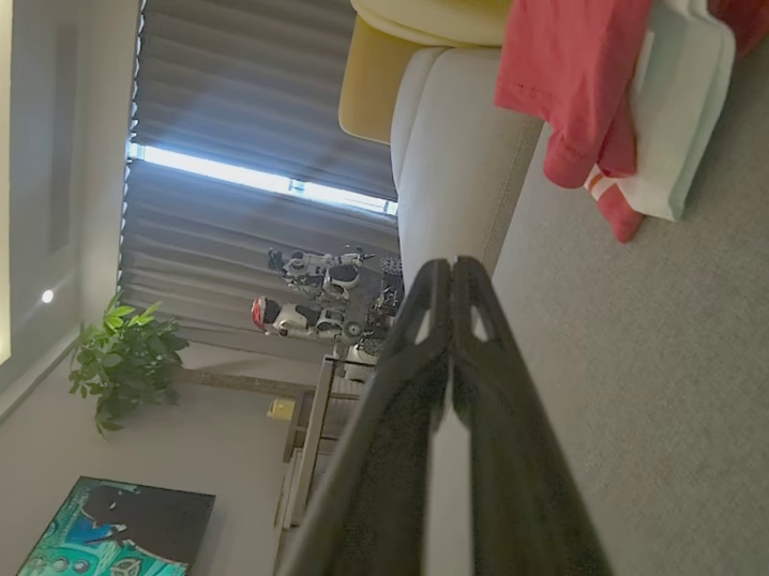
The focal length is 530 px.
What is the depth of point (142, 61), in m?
3.54
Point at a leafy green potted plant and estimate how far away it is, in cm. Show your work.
Pixel: (124, 363)
Opposite edges: (81, 395), (178, 326)
Span in pixels = √((178 − 81)² + (395 − 326)²) = 119 px
Real span ≈ 72.3 cm
Distance from the camera = focal length × real span ÷ span in pixels = 530 × 72.3 ÷ 119 = 322.0 cm
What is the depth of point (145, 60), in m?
3.55
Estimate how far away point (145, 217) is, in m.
3.89
